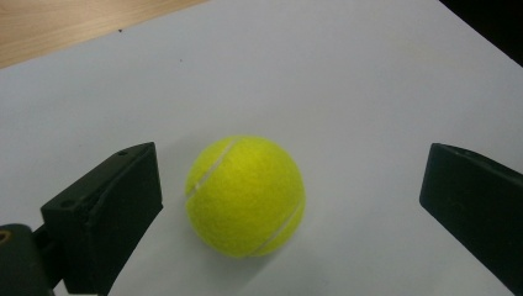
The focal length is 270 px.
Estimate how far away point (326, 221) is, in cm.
19.2
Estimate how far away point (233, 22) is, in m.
0.26
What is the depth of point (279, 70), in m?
0.24
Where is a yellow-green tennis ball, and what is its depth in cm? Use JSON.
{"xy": [244, 188], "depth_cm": 12.1}
